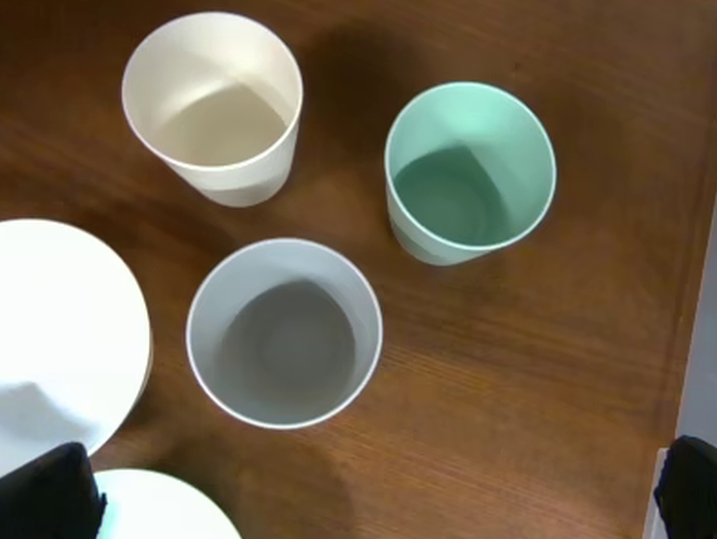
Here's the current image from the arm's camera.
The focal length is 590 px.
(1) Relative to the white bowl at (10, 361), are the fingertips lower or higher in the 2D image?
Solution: Lower
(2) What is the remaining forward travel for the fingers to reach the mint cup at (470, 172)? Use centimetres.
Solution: 25.4 centimetres
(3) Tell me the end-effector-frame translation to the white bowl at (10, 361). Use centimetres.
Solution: Left: 19.6 centimetres; down: 10.8 centimetres; forward: 18.1 centimetres
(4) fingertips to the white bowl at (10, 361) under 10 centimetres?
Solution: No
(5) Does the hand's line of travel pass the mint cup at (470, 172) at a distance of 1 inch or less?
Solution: No
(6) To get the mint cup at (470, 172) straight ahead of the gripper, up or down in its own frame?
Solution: Down
